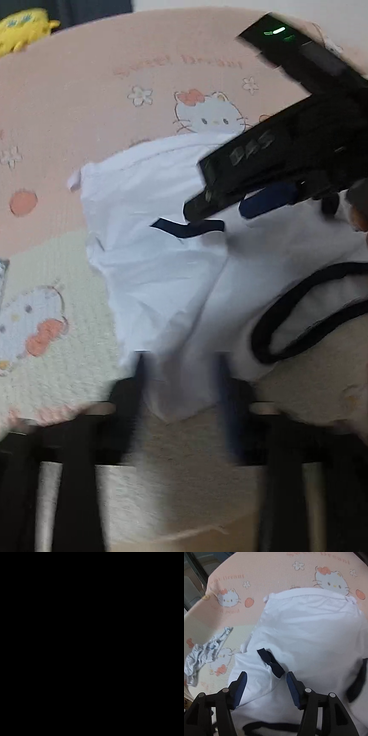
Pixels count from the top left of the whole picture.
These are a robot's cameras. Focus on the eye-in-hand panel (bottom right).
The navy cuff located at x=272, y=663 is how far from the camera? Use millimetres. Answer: 168 millimetres
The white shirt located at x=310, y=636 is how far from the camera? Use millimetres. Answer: 182 millimetres
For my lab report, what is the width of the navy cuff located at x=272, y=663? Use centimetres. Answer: 2 centimetres
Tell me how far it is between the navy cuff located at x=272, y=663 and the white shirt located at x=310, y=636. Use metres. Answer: 0.11 metres
